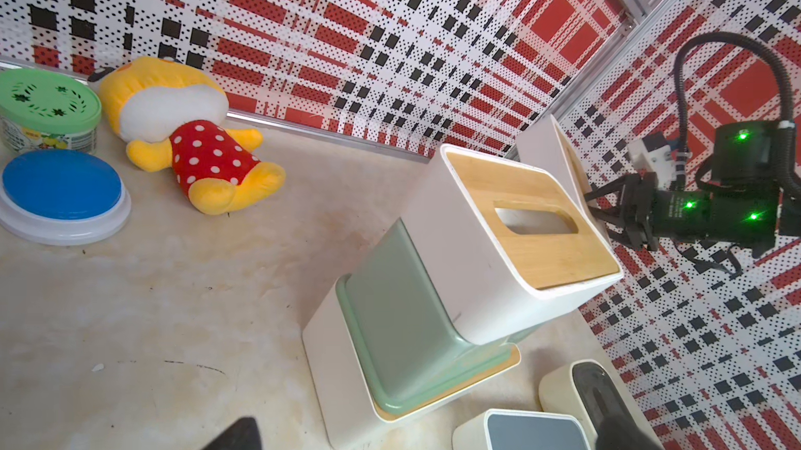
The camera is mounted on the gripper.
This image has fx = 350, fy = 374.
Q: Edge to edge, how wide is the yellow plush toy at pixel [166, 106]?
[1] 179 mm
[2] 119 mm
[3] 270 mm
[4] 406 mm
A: [2]
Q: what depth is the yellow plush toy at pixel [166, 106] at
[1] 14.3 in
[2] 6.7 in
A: [1]
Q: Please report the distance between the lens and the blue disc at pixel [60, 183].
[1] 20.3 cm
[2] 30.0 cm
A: [2]
